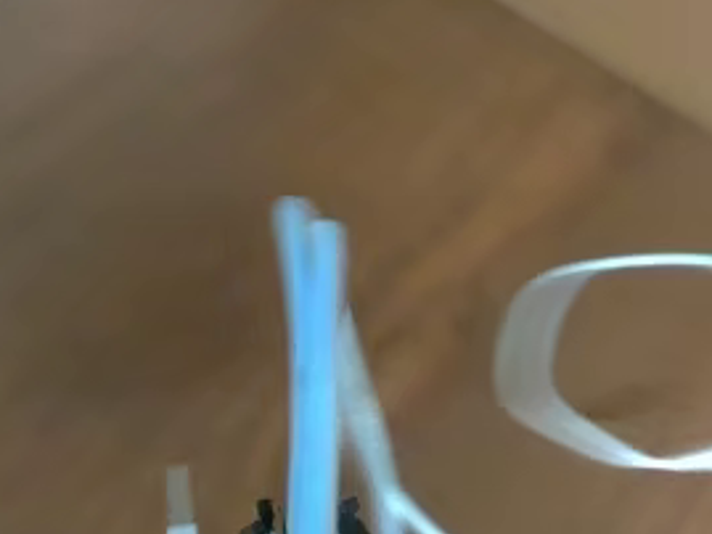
nearer of point column 393, row 22 and point column 25, row 426 = Point column 25, row 426
camera-to-point column 620, row 25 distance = 0.422m
depth to point column 141, row 252 = 0.409m
point column 56, row 228 range from camera = 0.414m
distance between point column 25, row 426 and point column 393, row 22 = 0.288m
point-to-point distance point column 228, row 490–point column 620, row 25 = 0.283m
point column 416, row 194 depth value = 0.426m
